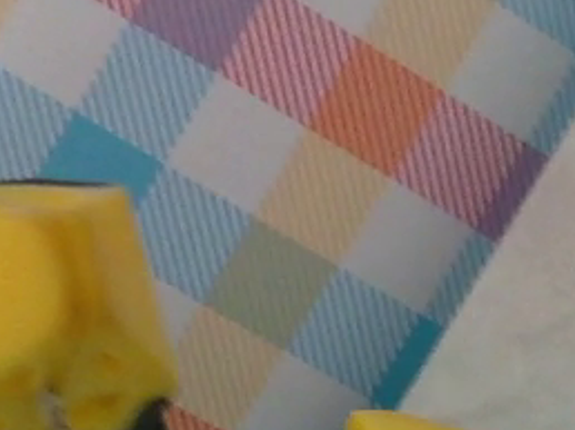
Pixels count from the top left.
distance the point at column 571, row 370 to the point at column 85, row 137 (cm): 39.3
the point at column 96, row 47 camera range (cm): 70.2
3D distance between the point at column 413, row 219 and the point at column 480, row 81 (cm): 13.2
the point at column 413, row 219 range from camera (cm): 79.0
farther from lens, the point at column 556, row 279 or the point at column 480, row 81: point at column 480, row 81
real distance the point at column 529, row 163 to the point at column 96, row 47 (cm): 38.8
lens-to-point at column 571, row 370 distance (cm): 58.3
